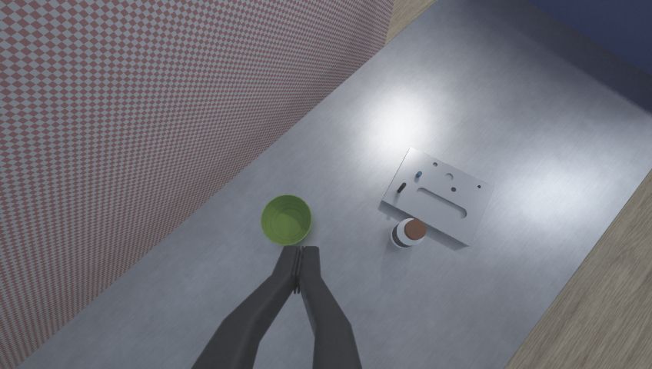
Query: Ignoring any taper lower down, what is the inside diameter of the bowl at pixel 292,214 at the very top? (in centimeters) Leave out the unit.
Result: 9
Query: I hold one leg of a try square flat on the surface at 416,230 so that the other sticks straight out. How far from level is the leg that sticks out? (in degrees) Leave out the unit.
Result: 90
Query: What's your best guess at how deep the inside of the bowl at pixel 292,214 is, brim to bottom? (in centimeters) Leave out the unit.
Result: 4
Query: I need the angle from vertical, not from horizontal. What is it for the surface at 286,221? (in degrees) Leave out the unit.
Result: 90
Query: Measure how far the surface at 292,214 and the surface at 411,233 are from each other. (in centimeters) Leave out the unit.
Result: 21
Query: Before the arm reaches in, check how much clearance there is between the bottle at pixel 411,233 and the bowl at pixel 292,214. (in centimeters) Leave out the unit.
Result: 14
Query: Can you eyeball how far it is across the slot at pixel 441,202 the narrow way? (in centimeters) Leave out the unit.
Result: 2
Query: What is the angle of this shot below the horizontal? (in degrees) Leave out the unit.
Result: 73
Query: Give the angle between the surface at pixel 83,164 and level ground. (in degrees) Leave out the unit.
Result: 90
